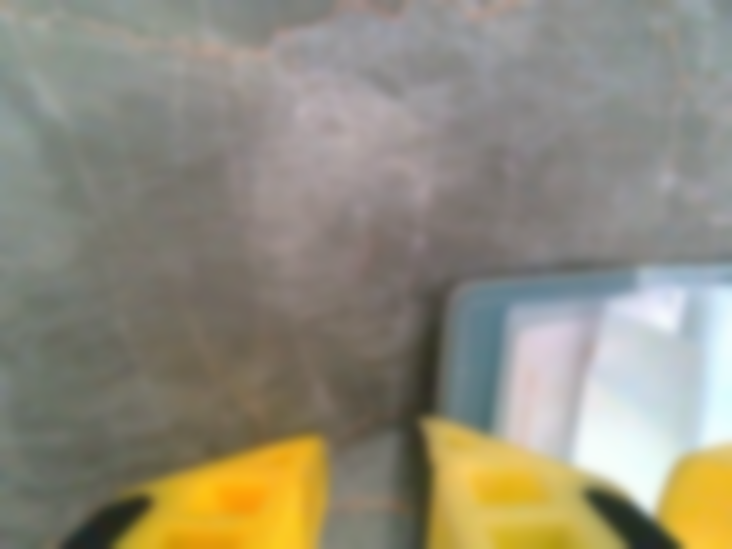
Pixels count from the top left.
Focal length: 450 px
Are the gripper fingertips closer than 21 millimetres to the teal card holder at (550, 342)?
no
